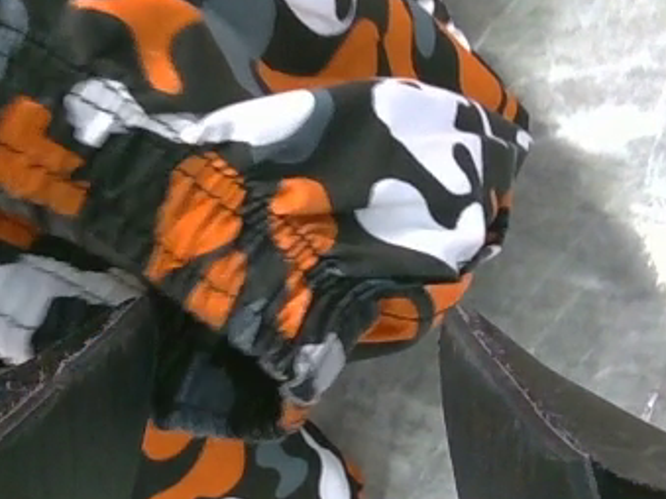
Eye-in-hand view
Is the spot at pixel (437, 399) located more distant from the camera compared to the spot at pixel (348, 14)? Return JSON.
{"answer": true}
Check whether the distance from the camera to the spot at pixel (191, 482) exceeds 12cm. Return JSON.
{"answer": true}
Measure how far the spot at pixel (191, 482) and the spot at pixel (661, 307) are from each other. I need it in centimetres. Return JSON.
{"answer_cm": 18.3}
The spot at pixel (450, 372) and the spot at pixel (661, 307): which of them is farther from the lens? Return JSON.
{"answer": "spot at pixel (661, 307)"}
